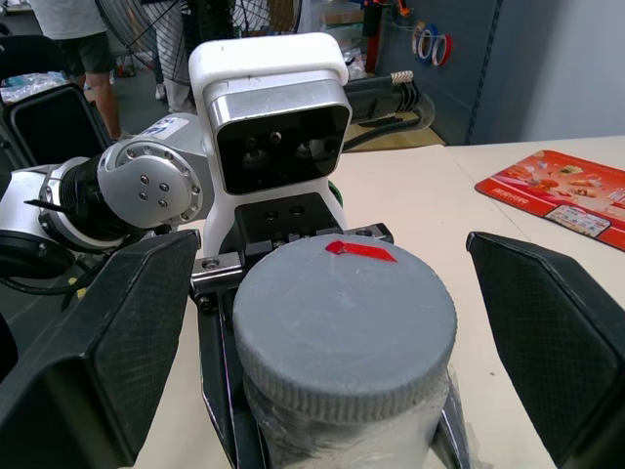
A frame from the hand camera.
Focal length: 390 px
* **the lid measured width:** 0.044 m.
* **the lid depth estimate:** 0.073 m.
